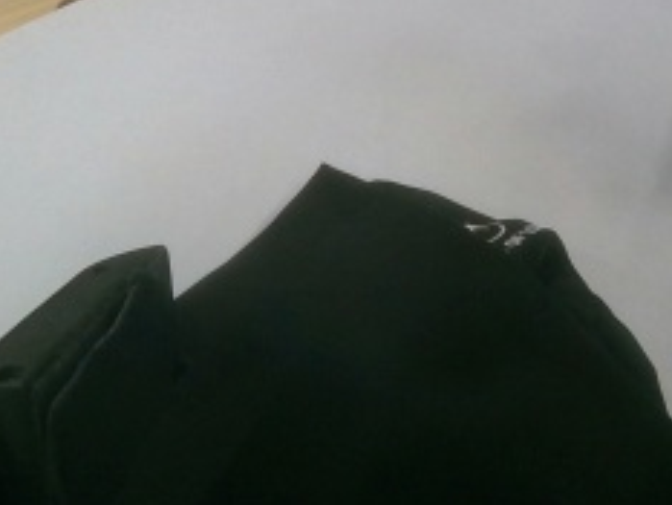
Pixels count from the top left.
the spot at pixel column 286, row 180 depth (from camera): 261 millimetres
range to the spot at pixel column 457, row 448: 176 millimetres
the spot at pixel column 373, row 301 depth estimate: 212 millimetres
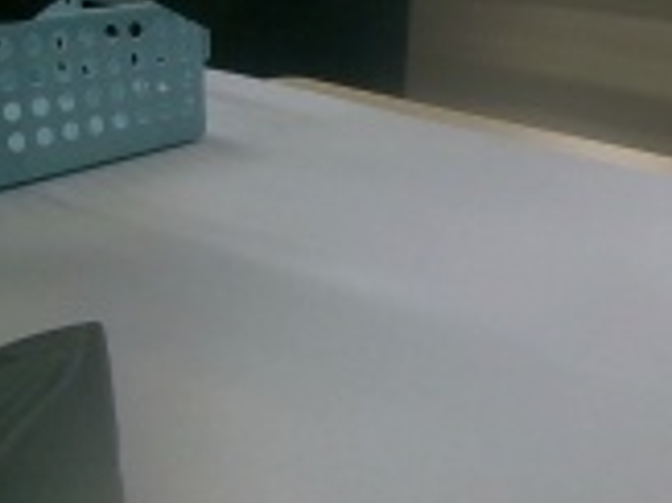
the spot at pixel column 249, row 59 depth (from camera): 1363 millimetres
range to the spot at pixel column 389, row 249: 399 millimetres
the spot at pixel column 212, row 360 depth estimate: 317 millimetres
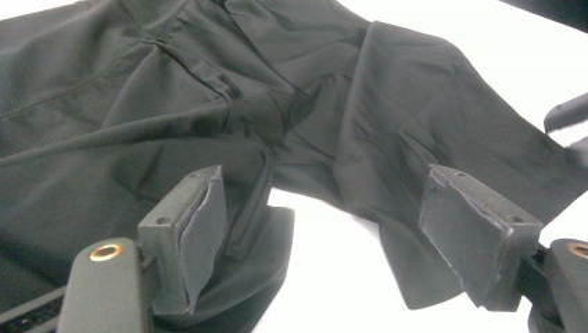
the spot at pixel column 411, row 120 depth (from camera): 211 millimetres
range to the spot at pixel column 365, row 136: 199 millimetres
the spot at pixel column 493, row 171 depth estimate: 196 millimetres
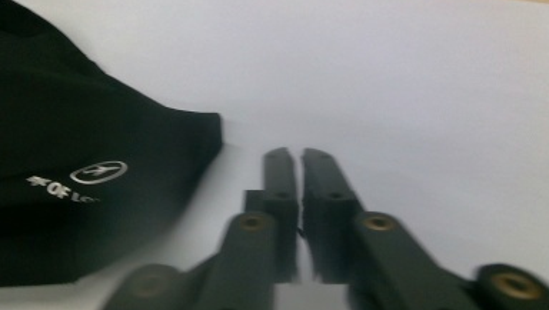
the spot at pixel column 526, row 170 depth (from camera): 159 millimetres
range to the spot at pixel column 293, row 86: 202 millimetres
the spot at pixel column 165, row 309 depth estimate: 49 millimetres
